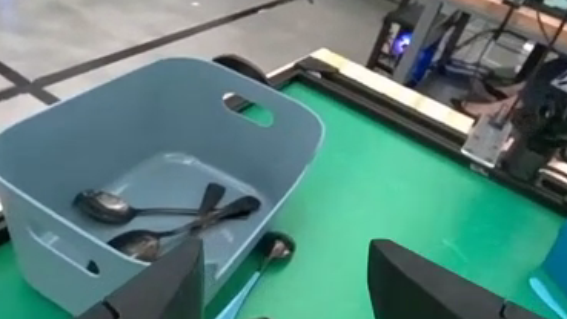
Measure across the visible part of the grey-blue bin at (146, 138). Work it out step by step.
Actual span ≈ 29.0 cm
Edge pixels: (15, 252), (320, 122)
Apparent span = √((320 - 15)² + (252 - 122)²) = 332 px
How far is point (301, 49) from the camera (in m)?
3.085
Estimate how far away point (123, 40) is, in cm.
261.3
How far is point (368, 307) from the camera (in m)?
0.462
